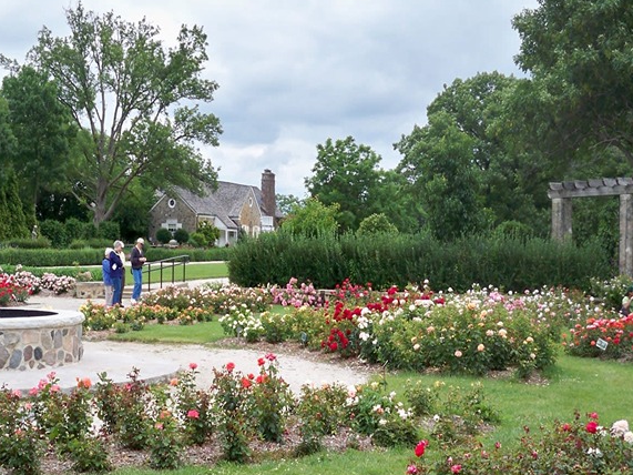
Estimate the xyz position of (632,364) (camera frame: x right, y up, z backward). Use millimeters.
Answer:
(3920, -1583, -10283)

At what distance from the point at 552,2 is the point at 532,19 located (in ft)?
2.92

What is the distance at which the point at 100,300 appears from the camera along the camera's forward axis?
19.9m

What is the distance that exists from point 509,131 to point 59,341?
24.0 m

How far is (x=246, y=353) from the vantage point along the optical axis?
439 inches

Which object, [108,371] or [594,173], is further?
[594,173]

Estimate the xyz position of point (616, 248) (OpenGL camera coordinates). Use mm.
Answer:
(9795, -364, -27213)

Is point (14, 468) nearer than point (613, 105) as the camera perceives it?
Yes

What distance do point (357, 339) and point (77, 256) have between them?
24779 mm

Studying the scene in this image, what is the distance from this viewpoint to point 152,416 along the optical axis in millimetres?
5884

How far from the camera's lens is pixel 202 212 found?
2537 inches

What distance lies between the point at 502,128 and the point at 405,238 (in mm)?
11410

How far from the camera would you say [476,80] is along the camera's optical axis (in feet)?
139

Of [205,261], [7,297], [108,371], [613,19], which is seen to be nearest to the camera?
[108,371]

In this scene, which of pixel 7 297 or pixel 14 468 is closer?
pixel 14 468

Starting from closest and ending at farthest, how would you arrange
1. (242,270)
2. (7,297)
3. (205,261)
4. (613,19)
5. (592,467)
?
(592,467), (7,297), (242,270), (613,19), (205,261)

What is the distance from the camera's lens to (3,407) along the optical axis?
206 inches

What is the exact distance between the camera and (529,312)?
450 inches

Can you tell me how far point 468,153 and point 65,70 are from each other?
2573 cm

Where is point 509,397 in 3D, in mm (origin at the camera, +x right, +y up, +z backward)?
(1865, -1554, -7948)

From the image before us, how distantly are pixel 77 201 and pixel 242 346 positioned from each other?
45.4 meters

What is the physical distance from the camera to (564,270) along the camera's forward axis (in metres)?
19.5

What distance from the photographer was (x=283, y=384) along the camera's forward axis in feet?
20.5
